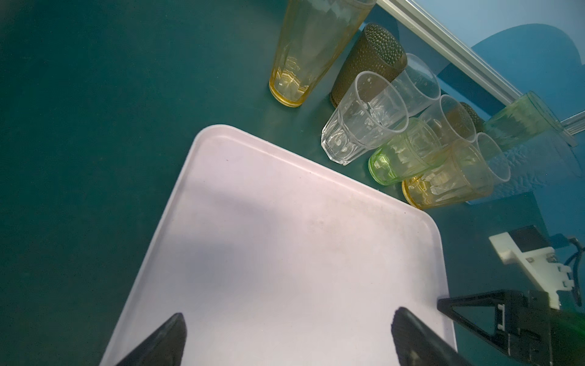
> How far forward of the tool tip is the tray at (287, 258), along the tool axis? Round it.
4 inches.
